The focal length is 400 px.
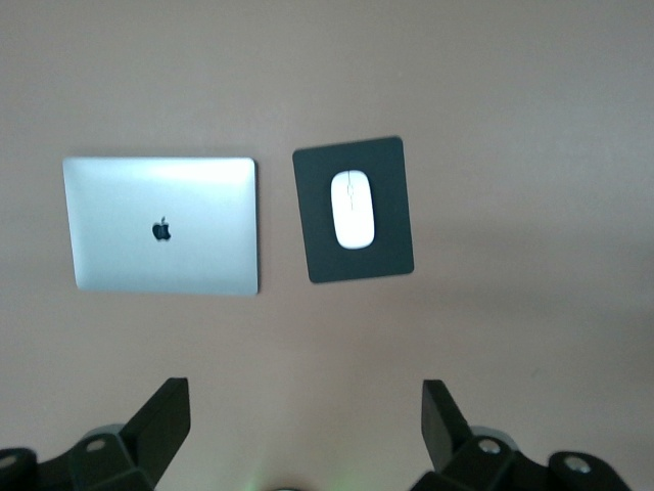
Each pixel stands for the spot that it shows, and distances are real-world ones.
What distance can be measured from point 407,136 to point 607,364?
18.81 inches

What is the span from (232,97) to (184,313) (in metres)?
0.350

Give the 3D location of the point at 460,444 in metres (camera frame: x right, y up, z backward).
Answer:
(0.037, -0.056, -0.113)

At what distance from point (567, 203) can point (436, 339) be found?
28.3cm

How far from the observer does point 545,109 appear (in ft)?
1.842

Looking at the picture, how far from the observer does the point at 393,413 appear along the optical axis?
0.659m

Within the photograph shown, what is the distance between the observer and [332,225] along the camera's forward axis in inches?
24.04

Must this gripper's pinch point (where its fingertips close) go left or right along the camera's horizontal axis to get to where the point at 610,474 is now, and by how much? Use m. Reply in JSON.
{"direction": "right", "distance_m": 0.077}

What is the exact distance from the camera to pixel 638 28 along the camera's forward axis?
0.536m

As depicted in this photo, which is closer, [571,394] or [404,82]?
[404,82]

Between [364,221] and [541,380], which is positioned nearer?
[364,221]

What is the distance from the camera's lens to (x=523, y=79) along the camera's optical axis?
0.556 m

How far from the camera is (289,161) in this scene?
0.598 m

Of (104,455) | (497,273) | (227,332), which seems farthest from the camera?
(227,332)

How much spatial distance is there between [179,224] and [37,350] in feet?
1.154

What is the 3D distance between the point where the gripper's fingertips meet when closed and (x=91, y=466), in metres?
0.084

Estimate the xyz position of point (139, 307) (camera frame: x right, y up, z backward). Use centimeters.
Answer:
(-31.7, -9.5, -65.4)

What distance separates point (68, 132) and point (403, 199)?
0.528m

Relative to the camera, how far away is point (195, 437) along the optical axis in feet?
2.268

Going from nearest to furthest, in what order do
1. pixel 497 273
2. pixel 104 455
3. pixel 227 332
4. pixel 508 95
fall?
pixel 104 455 < pixel 508 95 < pixel 497 273 < pixel 227 332

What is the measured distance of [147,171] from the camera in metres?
0.608

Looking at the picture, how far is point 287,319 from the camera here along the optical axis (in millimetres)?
642

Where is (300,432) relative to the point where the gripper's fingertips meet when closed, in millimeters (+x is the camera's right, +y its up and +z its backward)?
(-40, -250, -512)

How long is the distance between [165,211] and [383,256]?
0.348m

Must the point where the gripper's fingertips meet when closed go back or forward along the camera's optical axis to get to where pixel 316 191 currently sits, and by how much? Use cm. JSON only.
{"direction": "forward", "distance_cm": 43.8}

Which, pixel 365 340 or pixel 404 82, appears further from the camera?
pixel 365 340

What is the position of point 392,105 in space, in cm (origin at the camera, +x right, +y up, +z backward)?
(9.1, 20.9, -57.4)
